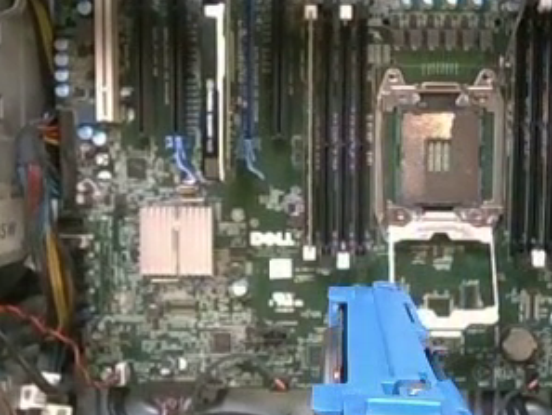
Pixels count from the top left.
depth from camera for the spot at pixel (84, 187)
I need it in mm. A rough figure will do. That's 453 millimeters.
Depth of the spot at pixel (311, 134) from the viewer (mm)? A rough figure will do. About 445 millimeters.
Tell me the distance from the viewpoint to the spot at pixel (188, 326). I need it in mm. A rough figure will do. 457 millimeters.
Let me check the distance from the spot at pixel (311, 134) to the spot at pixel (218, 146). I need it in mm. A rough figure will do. 84 millimeters
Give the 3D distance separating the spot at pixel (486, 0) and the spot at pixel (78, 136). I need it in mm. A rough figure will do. Approximately 257 millimeters.
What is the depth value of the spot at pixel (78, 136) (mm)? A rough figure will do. Roughly 455 millimeters from the viewpoint.
